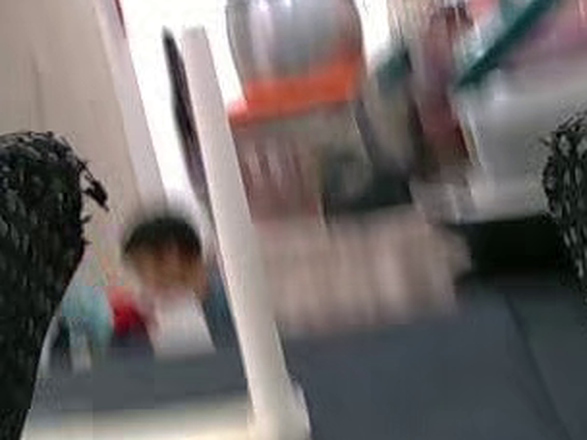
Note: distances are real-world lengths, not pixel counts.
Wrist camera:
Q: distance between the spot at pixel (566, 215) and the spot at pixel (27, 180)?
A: 6.4 cm
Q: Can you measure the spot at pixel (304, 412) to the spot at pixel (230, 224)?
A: 18.5 cm
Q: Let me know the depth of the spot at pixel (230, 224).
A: 64.1 cm
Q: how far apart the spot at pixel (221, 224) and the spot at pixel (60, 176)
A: 55.4 cm
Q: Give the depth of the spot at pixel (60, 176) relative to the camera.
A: 9.1 cm
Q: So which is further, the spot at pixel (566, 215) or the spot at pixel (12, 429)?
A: the spot at pixel (566, 215)
